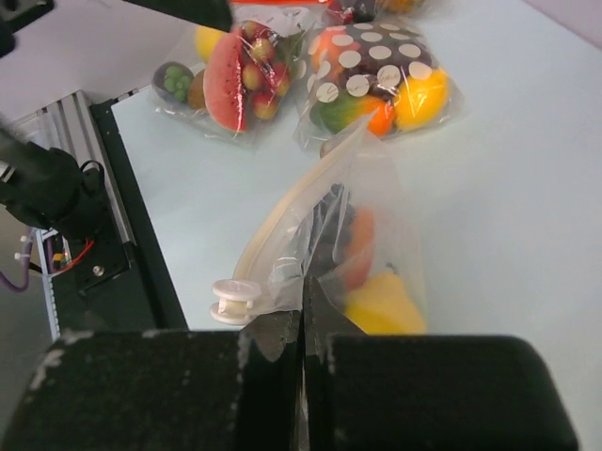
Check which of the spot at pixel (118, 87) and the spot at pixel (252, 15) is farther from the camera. the spot at pixel (118, 87)
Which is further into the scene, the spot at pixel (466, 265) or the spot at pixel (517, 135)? the spot at pixel (517, 135)
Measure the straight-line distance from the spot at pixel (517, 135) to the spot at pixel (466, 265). about 205 mm
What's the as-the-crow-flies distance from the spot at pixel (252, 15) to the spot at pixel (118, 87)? about 343 mm
